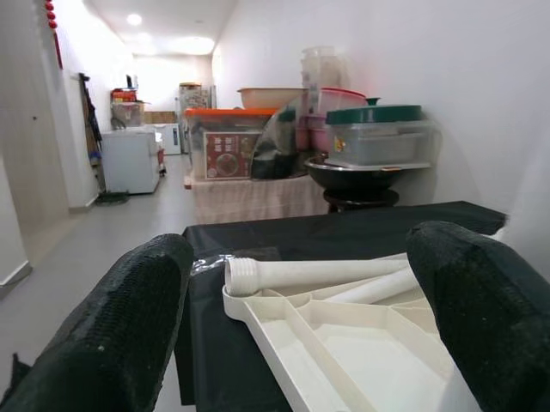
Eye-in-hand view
Taking depth into account, the point at [113, 342] and the point at [203, 242] are 0.677 m apart.
A straight line from the point at [467, 92] to the point at [455, 136] would be 0.123 m long.
As far as I can tell, the point at [467, 92] is 0.929 m from the camera.
